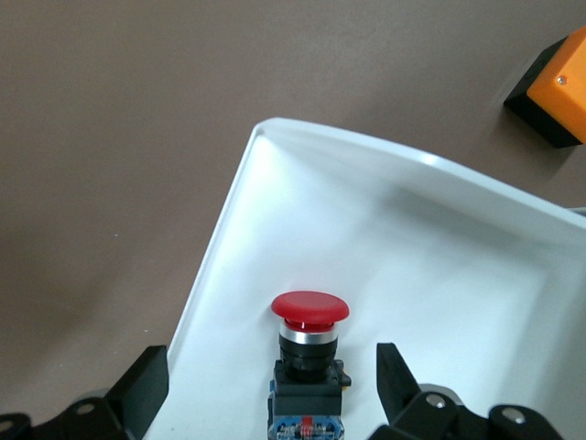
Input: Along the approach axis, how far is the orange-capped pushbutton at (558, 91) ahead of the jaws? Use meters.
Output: I'd say 0.15 meters.
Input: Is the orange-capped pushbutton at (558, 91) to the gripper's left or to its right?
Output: For the orange-capped pushbutton at (558, 91), it's right.
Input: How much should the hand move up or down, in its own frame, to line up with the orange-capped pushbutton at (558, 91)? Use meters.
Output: Move 0.15 meters up.
